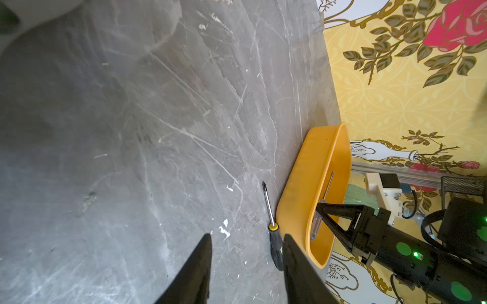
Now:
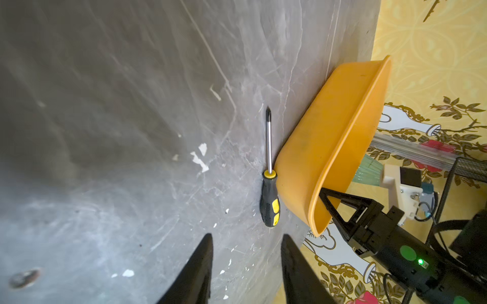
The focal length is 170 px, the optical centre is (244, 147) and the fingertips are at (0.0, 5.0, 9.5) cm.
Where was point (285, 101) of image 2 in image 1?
[274, 173]
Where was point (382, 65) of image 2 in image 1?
[338, 129]
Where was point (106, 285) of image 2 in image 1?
out of view
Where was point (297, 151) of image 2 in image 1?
[290, 202]
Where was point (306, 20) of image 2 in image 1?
[277, 124]
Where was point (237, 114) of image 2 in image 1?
[243, 194]
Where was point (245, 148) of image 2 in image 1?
[252, 213]
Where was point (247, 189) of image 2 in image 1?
[257, 243]
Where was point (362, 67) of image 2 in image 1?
[325, 132]
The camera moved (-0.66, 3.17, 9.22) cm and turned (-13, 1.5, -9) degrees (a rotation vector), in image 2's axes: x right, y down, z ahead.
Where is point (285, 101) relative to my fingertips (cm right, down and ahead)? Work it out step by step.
In image 1: (274, 173)
Lens distortion: small, but non-square pixels can throw off triangulation
Depth by eye ≈ 19.6 cm
Right of the camera ≈ 4.7 cm
Down from the camera ≈ -4.9 cm
From the fingertips = (right, down, depth) - fingertips = (4.7, -4.9, 19.6) - (0.0, 5.0, 9.5) = (4.7, -9.9, 10.1) cm
Between the fingers? no
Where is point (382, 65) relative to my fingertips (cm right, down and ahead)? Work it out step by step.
In image 1: (338, 129)
Lens distortion: small, but non-square pixels can throw off triangulation
Depth by eye ≈ 20.6 cm
Right of the camera ≈ 16.7 cm
Down from the camera ≈ -9.3 cm
From the fingertips = (right, down, depth) - fingertips = (16.7, -9.3, 20.6) - (0.0, 5.0, 9.5) = (16.7, -14.3, 11.1) cm
Between the fingers? no
